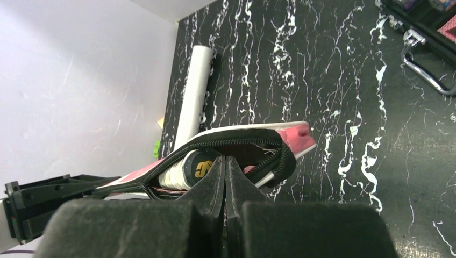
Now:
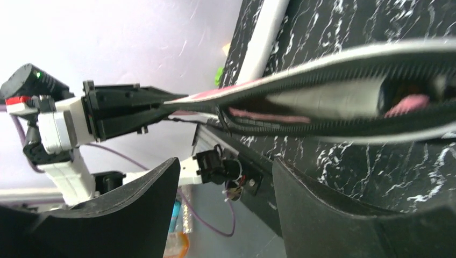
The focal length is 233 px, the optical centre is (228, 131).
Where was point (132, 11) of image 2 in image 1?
[61, 100]
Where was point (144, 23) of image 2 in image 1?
[74, 110]
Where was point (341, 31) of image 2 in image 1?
[251, 100]
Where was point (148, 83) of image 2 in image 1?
[81, 167]
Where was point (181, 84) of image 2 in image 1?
[119, 161]
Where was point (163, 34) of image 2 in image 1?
[95, 117]
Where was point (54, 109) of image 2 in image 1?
out of view
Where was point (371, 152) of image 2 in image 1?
[295, 195]
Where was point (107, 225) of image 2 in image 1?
on the gripper
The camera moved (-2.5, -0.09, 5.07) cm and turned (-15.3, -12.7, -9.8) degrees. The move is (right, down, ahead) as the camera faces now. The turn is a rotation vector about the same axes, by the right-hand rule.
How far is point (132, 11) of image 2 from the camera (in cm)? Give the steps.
Match in image 1: (61, 100)
Lens distortion: small
With the camera's turn undone = (61, 100) rotated by (15.3, 12.7, 9.8) degrees = (131, 17)
Parallax in y = 17 - 11 = 6 px, too small to triangulate
Depth ≈ 69.6 cm
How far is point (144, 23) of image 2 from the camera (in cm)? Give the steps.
Match in image 1: (74, 110)
Lens distortion: small
With the camera's turn undone = (74, 110) rotated by (15.3, 12.7, 9.8) degrees = (142, 29)
Parallax in y = 29 - 23 = 6 px, too small to triangulate
Depth ≈ 72.4 cm
